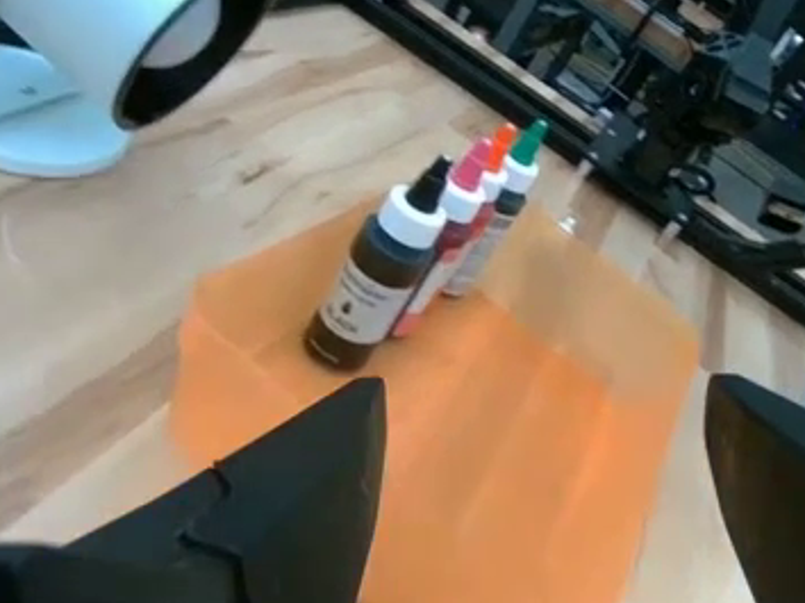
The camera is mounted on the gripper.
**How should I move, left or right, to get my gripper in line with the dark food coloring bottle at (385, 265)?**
That's left.

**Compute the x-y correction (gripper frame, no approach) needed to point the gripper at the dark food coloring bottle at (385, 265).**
It's 2.2 inches to the left and 2.0 inches down.

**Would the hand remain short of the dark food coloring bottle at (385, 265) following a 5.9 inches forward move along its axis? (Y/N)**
Y

